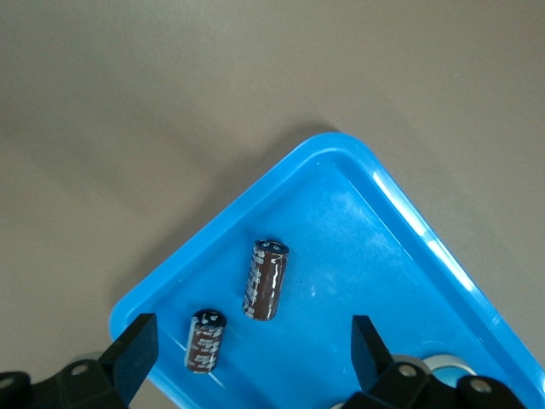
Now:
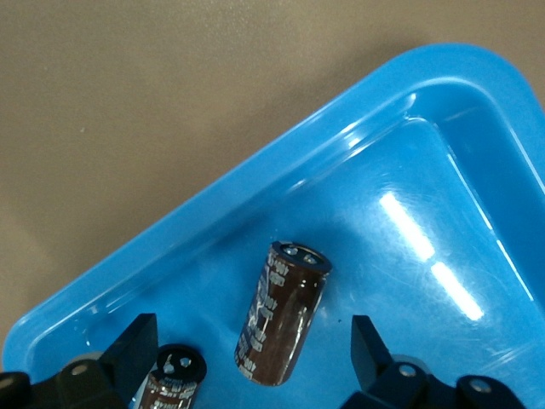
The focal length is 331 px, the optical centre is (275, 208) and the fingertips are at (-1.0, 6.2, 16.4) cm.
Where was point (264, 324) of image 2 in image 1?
[256, 285]
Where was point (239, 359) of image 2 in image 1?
[244, 308]
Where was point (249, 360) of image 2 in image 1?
[250, 308]
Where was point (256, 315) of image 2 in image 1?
[251, 282]
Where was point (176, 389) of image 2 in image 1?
[212, 330]
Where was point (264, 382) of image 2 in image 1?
[261, 318]
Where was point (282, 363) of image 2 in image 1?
[269, 306]
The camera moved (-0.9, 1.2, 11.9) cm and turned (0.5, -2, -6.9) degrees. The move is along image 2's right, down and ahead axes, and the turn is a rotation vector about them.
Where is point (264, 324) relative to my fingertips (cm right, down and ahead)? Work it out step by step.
Match in image 1: (256, 285)
Lens distortion: small
Without the rotation = (256, 285) rotated by (-0.5, 2, 6.9) degrees = (258, 286)
Parallax in y = 286 − 324 = -38 px
Pixels from centre = 286 − 208 = 78 px
Depth = (focal length × move down − pixels from centre × move ahead) / parallax = (331 × 1.2 − 78 × 11.9) / (-38) = (397.2 − 928.2) / (-38) = -531 / (-38) = 14.0 cm
Right of the camera = (x − centre x) × depth / focal length = (264 − 275) × 14.0 / 331 = -0.5 cm
Down from the camera = (y − centre y) × depth / focal length = (324 − 208) × 14.0 / 331 = 4.9 cm
Offset = (right, down, depth) − fingertips = (-0.5, 4.9, 14.0) − (-1.0, 6.2, 16.4) = (0.5, -1.3, -2.4) cm
Between the fingers? maybe
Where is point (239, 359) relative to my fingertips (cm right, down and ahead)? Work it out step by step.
Match in image 1: (244, 308)
Lens distortion: small
Without the rotation = (244, 308) rotated by (-0.5, 2, 6.9) degrees = (244, 307)
Parallax in y = 307 − 359 = -52 px
Pixels from centre = 307 − 208 = 99 px
Depth = (focal length × move down − pixels from centre × move ahead) / parallax = (331 × 1.2 − 99 × 11.9) / (-52) = (397.2 − 1178.1) / (-52) = -780.9 / (-52) = 15.0 cm
Right of the camera = (x − centre x) × depth / focal length = (239 − 275) × 15.0 / 331 = -1.6 cm
Down from the camera = (y − centre y) × depth / focal length = (359 − 208) × 15.0 / 331 = 6.8 cm
Offset = (right, down, depth) − fingertips = (-1.6, 6.8, 15.0) − (-1.0, 6.2, 16.4) = (-0.6, 0.6, -1.4) cm
Between the fingers? yes
